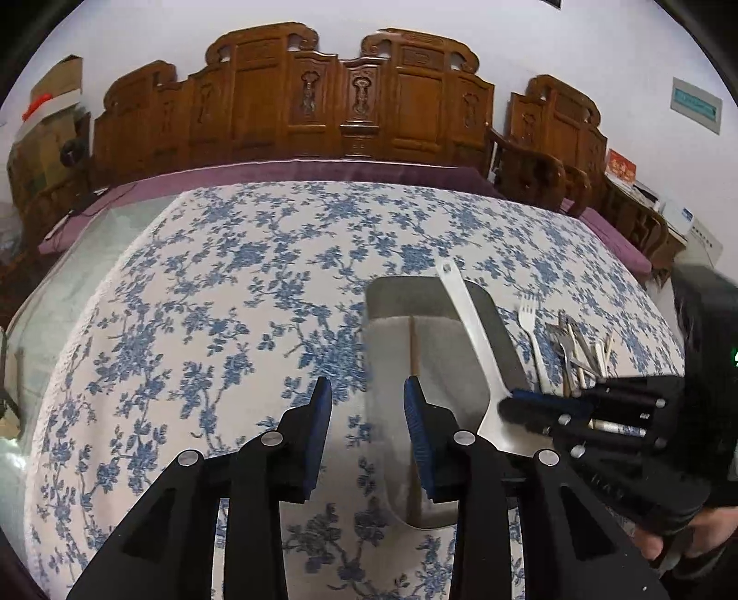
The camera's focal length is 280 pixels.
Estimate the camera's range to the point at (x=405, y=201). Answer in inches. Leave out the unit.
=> 20.2
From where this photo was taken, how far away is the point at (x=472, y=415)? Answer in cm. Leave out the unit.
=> 22.5
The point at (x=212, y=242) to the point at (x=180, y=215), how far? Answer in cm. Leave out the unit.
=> 15.7
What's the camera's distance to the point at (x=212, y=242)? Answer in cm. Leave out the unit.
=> 37.4
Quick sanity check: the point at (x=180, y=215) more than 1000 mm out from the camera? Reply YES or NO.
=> NO
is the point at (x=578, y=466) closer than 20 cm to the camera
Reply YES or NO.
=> YES
